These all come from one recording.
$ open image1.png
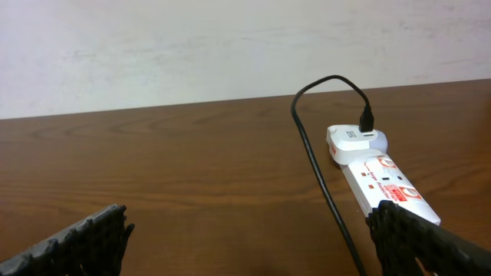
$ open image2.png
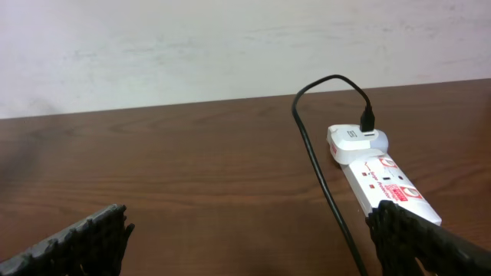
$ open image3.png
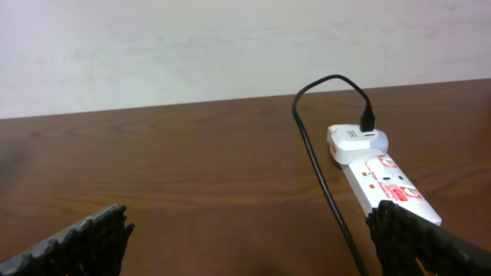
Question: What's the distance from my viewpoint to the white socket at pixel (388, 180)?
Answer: Approximately 30.2cm.

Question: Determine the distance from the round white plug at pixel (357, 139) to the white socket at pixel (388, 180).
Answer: Approximately 6.2cm.

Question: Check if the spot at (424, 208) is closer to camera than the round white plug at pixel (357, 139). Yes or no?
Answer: Yes.

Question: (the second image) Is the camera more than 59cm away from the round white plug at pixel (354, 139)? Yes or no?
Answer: No.

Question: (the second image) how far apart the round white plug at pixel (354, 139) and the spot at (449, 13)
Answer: Approximately 42.8cm.

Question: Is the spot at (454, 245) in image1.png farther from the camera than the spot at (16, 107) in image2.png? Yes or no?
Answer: No.

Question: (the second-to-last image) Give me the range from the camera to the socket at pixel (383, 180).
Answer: Approximately 30.2cm.

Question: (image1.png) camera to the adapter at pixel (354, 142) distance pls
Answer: Approximately 32.7cm.

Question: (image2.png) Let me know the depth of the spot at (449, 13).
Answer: Approximately 51.6cm.

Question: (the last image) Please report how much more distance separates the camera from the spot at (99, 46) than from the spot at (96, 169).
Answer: Approximately 12.3cm.

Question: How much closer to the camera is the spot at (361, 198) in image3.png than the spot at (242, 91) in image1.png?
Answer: 31.0cm.

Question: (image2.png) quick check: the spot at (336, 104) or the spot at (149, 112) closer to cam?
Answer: The spot at (336, 104).

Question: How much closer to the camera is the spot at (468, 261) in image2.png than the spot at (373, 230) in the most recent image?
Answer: 3.6cm.

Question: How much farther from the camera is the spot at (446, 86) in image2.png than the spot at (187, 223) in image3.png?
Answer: 24.8cm.

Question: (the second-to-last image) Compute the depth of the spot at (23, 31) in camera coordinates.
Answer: Approximately 54.2cm.

